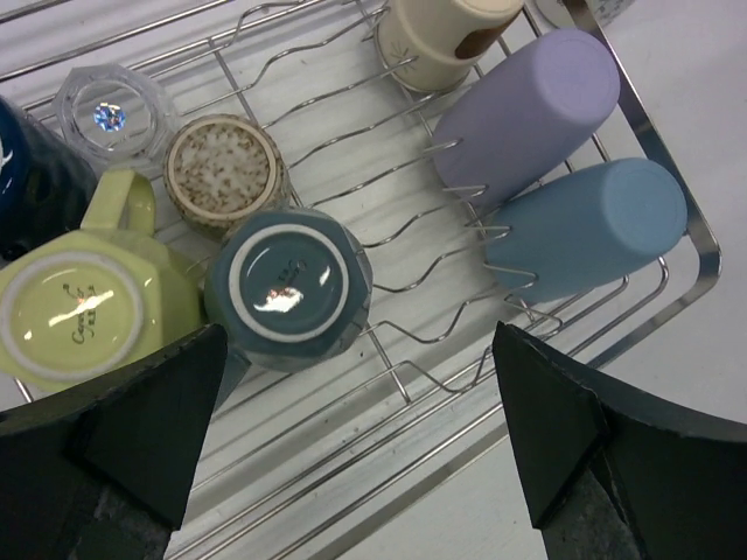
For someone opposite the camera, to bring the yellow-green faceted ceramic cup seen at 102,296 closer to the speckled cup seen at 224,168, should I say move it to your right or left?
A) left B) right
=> A
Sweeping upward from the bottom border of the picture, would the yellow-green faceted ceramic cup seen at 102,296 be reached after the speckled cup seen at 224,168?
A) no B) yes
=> A
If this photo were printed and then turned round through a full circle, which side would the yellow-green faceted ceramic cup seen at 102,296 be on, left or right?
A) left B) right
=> A
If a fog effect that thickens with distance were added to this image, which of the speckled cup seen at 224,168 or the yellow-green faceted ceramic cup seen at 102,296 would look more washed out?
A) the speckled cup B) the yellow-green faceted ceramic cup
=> A
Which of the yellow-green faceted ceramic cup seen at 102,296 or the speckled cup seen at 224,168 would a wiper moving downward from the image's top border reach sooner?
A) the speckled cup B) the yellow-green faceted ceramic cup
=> A
